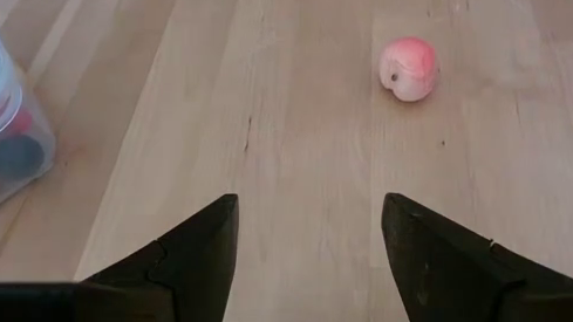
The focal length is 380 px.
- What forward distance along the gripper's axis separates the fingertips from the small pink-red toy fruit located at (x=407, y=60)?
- About 3.8 inches.
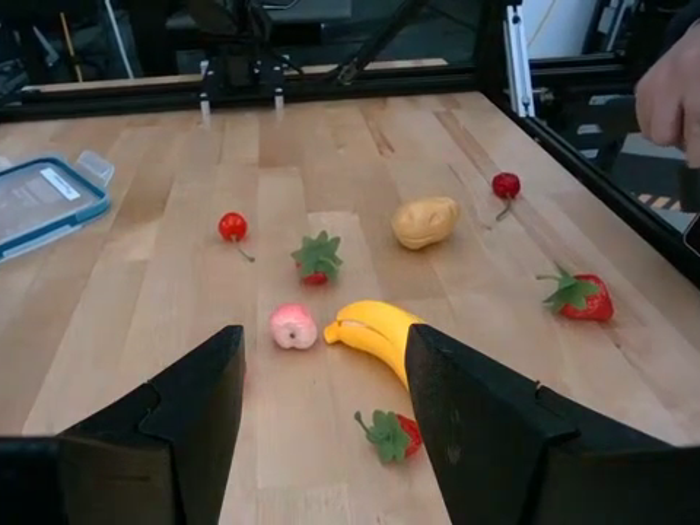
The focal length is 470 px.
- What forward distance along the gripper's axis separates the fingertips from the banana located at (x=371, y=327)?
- About 6.6 inches.
